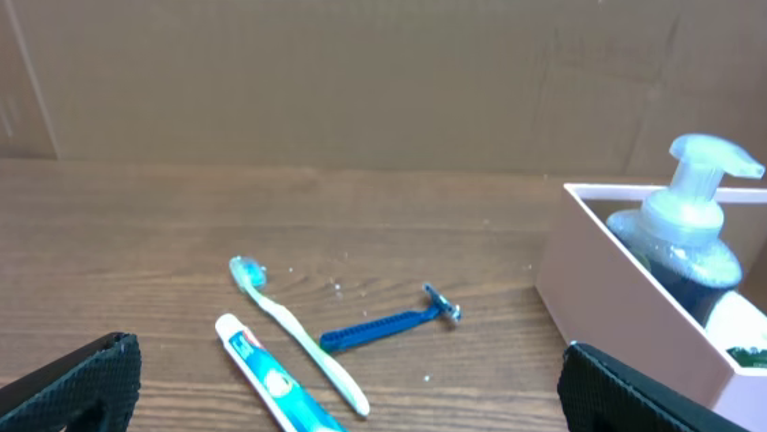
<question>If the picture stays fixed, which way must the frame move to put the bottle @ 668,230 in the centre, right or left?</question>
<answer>Right.</answer>
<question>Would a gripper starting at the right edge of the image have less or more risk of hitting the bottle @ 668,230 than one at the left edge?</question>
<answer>More.</answer>
